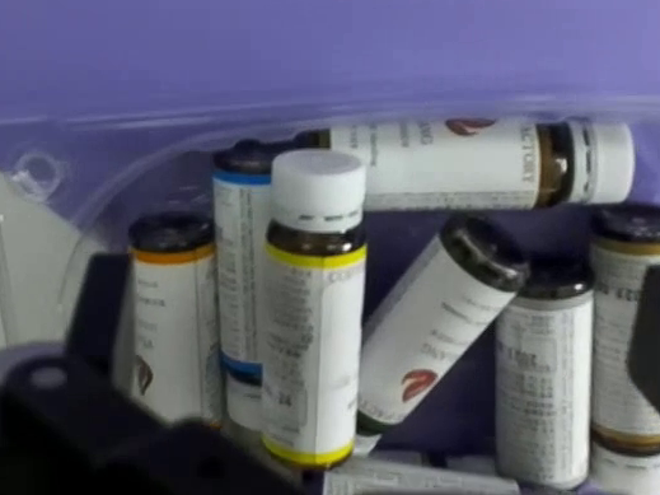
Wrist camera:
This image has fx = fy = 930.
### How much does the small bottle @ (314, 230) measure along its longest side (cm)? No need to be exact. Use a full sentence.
From one end to the other, the small bottle @ (314, 230) is roughly 8 cm.

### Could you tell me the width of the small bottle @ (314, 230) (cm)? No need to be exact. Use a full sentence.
The width of the small bottle @ (314, 230) is 2 cm.

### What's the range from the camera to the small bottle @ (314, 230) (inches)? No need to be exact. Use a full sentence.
The range from the camera to the small bottle @ (314, 230) is 8 in.

